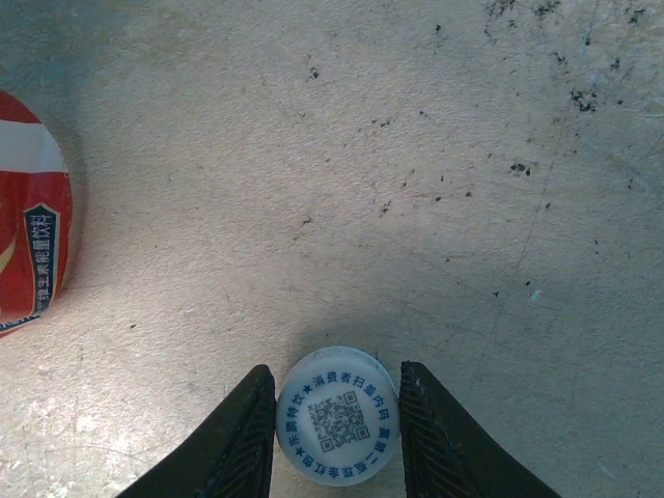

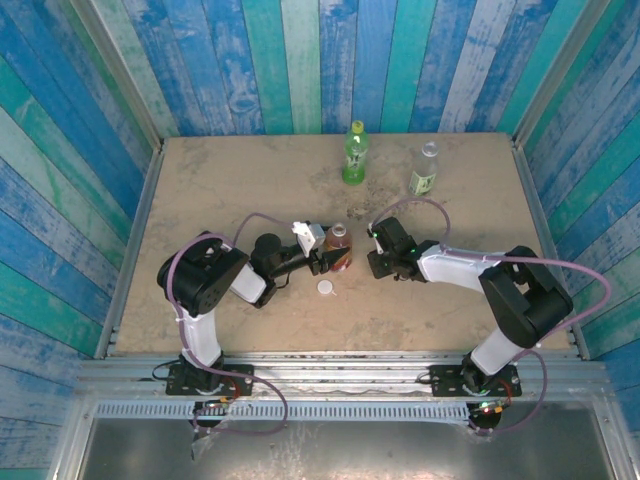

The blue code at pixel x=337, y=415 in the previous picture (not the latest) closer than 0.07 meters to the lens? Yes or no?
no

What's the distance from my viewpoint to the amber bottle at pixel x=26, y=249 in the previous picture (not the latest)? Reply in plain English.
Depth: 0.090 meters.

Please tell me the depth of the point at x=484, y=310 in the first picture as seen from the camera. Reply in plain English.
0.106 meters, roughly.

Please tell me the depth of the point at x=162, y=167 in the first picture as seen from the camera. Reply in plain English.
Its depth is about 0.111 meters.

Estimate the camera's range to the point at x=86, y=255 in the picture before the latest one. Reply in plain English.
The camera is 0.109 meters from the point at x=86, y=255 in the picture before the latest one.

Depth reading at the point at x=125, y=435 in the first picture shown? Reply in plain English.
About 0.105 meters from the camera.

